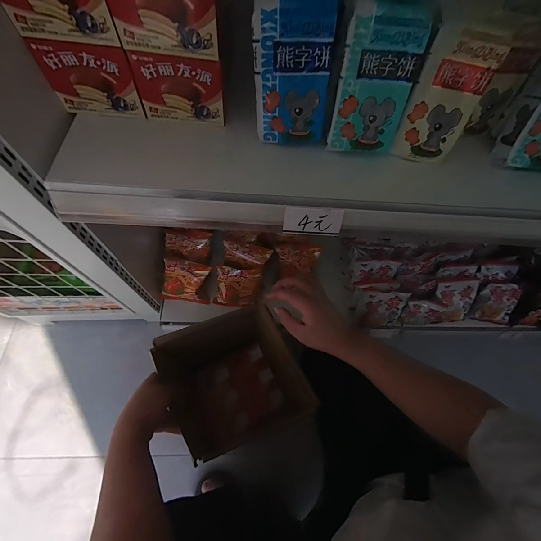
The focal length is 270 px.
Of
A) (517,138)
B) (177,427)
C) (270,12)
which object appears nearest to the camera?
(270,12)

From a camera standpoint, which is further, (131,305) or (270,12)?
(131,305)

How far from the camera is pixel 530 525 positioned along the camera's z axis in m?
0.236

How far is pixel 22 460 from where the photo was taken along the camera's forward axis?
71.9 centimetres

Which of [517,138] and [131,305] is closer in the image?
[517,138]

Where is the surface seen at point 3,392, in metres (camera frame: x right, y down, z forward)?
(-0.765, 0.350, 0.779)

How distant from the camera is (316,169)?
470 millimetres

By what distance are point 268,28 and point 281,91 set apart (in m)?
0.059

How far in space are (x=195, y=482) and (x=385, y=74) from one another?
0.937m

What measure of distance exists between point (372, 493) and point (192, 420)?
0.332m

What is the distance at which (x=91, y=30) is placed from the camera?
290 millimetres

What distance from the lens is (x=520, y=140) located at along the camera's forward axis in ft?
1.199

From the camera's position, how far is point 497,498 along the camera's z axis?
1.025 feet

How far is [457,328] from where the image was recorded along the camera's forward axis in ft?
2.870

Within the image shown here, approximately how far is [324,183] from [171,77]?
276 millimetres

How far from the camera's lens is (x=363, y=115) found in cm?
33.7

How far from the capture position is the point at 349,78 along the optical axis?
0.312 metres

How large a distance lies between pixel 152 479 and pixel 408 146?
22.55 inches

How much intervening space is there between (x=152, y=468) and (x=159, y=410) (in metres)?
0.096

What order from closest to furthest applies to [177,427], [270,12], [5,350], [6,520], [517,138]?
[270,12], [517,138], [177,427], [6,520], [5,350]

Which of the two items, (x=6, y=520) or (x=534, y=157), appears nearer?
(x=534, y=157)

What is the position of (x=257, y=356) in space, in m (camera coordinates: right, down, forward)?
(-0.037, 0.248, 0.781)

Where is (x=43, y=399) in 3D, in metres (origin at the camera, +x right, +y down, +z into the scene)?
(-0.663, 0.378, 0.794)
